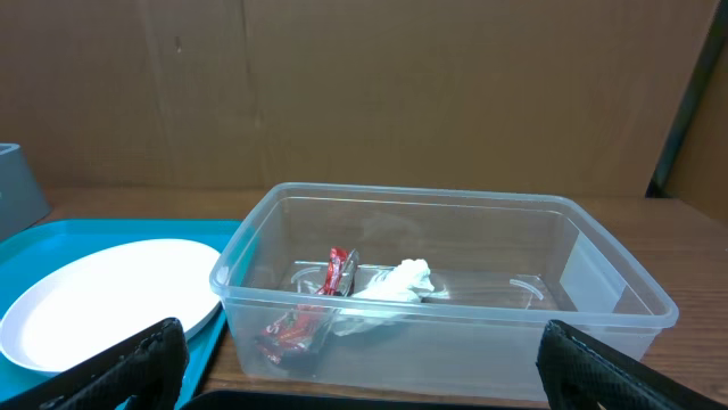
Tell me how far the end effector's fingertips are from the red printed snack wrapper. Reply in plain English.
roughly 7.8 inches
